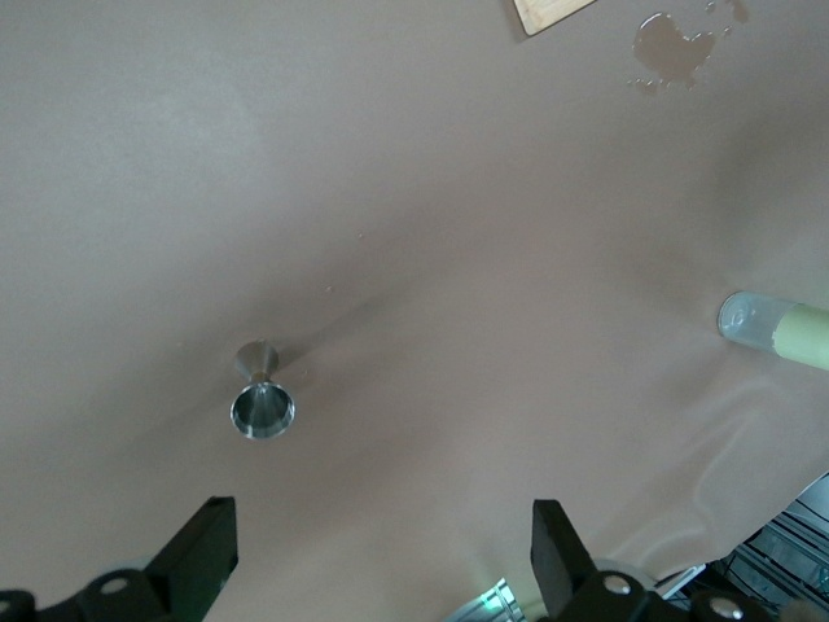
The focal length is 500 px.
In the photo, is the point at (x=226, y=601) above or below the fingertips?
below
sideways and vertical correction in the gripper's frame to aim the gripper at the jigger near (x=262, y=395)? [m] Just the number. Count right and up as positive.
-0.126, -0.031
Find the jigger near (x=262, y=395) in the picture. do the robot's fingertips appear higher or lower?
lower
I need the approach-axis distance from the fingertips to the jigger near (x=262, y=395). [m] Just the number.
0.270
